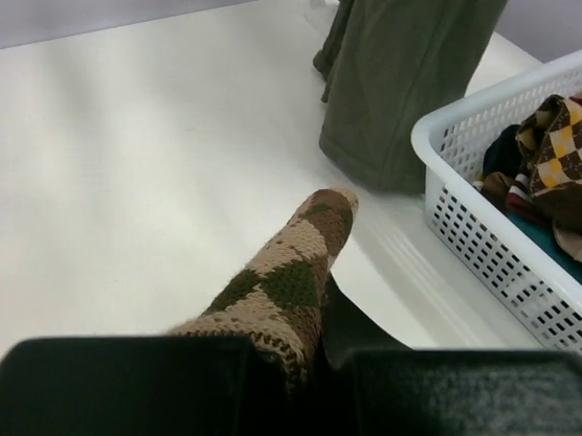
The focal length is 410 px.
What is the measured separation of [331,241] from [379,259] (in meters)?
0.266

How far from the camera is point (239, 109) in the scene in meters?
0.481

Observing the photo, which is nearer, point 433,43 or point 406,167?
point 433,43

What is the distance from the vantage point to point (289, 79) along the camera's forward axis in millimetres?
522

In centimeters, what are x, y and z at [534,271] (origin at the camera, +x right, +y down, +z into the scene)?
(15.4, 3.4, 25.3)

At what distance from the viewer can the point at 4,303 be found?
1.056 ft

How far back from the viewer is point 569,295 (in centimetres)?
23.9

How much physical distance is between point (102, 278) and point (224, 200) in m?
0.127

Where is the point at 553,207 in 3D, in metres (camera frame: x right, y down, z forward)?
(0.197, -0.008, 0.299)

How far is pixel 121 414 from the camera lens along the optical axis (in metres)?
0.031

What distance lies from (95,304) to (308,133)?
276mm

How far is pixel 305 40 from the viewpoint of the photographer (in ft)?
1.908

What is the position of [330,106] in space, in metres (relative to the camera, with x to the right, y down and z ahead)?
(0.038, -0.107, 0.388)

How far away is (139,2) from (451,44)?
48.5 cm

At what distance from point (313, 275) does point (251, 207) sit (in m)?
0.304

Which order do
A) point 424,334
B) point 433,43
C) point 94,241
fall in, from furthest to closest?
point 94,241, point 424,334, point 433,43

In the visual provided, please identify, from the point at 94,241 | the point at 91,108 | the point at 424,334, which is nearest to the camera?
the point at 424,334

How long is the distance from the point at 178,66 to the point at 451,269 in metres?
0.409

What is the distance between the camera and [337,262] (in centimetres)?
36.2

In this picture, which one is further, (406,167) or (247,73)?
(247,73)

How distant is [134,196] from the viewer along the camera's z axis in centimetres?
39.4

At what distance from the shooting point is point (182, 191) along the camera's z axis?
0.400 meters

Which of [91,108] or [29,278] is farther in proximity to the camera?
[91,108]
